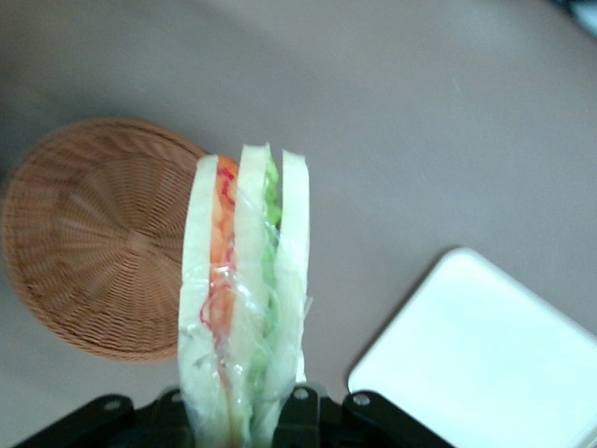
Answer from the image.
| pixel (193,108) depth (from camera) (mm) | 462 |
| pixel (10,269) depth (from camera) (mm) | 432 |
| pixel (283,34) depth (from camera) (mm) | 451 |
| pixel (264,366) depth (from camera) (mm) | 114 |
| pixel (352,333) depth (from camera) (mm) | 520 |
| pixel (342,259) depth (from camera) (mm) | 500 |
